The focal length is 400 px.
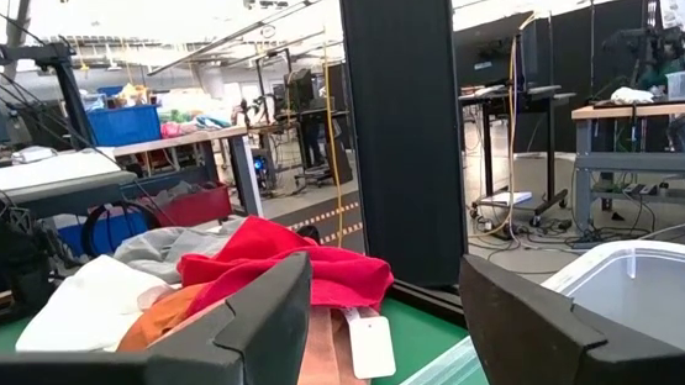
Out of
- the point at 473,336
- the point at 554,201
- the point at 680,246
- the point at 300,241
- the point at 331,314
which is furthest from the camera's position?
the point at 554,201

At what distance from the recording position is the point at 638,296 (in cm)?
24.2

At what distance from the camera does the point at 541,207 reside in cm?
328.6

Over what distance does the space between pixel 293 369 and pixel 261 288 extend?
2.5cm

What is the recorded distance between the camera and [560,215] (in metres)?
3.33

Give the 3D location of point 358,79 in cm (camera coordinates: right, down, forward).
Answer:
(8.5, -58.8, 208.7)

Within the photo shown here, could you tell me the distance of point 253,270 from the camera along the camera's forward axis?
0.41 metres

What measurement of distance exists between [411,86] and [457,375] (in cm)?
194.2

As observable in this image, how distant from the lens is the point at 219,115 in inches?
128.22

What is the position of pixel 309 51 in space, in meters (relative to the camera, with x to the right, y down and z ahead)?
(-0.462, -1.967, 5.590)

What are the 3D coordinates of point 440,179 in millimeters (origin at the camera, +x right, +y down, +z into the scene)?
(506, -66, 2055)

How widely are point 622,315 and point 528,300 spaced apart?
0.762ft

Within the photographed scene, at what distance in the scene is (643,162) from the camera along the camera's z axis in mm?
2696

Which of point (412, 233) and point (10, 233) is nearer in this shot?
point (10, 233)

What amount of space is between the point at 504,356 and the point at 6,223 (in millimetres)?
694

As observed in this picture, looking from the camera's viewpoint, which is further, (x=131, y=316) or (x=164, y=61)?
(x=164, y=61)

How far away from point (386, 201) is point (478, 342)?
212.7 cm

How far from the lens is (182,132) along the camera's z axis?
2.87 meters

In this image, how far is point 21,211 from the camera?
600 millimetres

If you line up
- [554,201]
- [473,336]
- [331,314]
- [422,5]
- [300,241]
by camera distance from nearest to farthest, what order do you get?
[473,336] → [331,314] → [300,241] → [422,5] → [554,201]

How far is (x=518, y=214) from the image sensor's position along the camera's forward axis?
3.40m

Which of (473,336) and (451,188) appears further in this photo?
(451,188)

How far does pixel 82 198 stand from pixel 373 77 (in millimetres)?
1436
